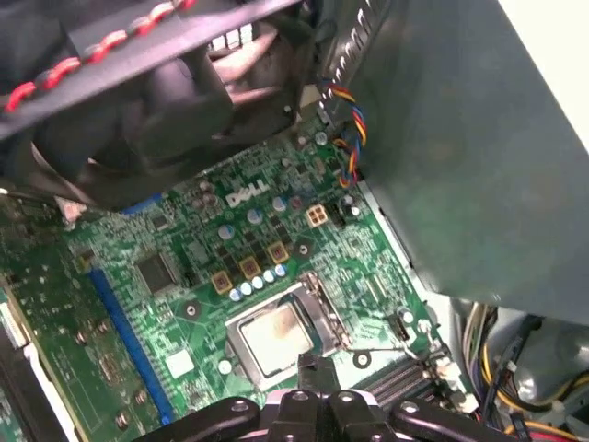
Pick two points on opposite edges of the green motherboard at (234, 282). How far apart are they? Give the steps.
Actual span ≈ 18.4 cm
Edge pixels: (36, 344), (386, 236)
Span in the image = √((386 − 36)² + (344 − 236)²) = 366 px
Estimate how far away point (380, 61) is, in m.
0.153
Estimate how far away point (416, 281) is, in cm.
23.6
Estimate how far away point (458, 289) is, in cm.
19.2
